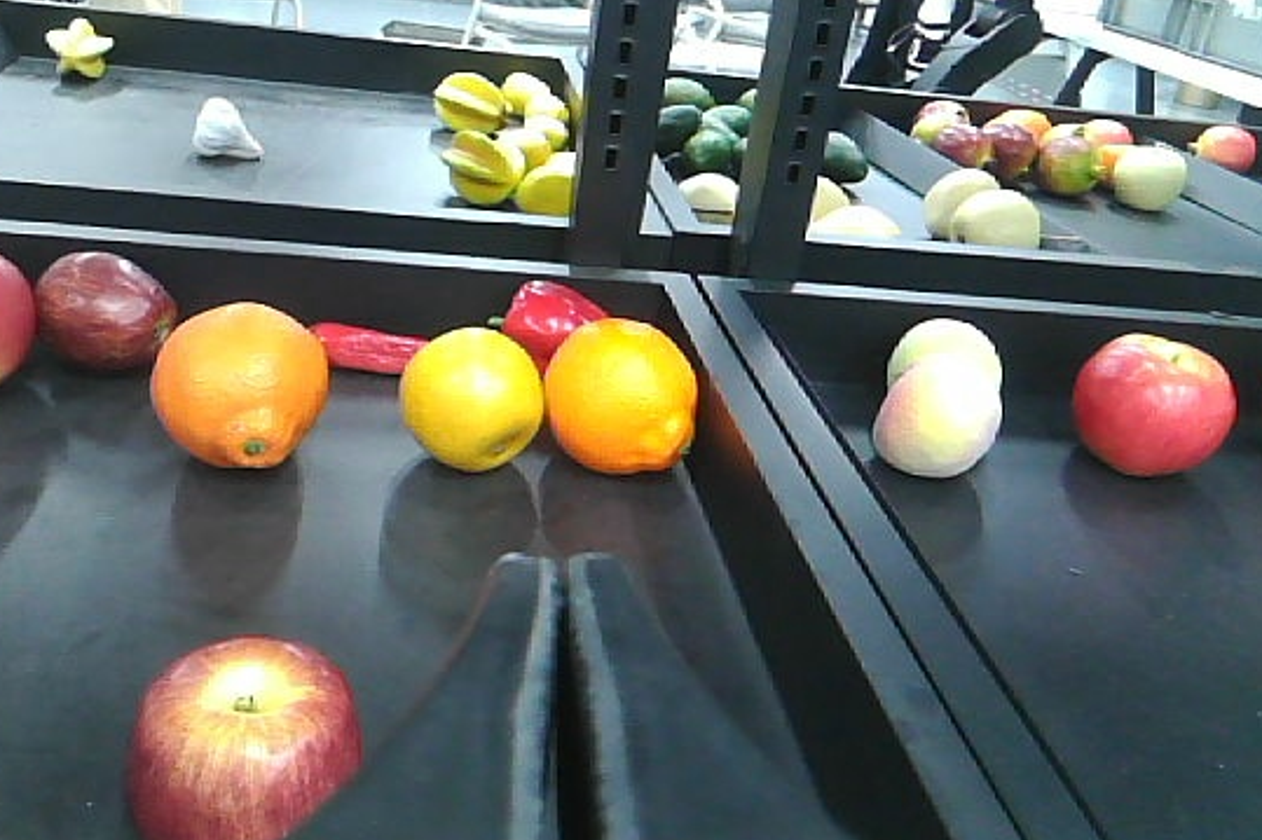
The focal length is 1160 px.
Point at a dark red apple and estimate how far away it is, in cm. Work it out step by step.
Location: (108, 314)
Opposite edges: (71, 359), (131, 261)
Size in the image = sqrt((131 - 71)^2 + (359 - 261)^2) = 115 px
Actual size: about 7.1 cm
Depth = focal length * actual size / size in the image = 1160 * 7.1 / 115 = 71.6 cm
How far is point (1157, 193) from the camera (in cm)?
143.4
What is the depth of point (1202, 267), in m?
1.01
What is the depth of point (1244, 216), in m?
1.46
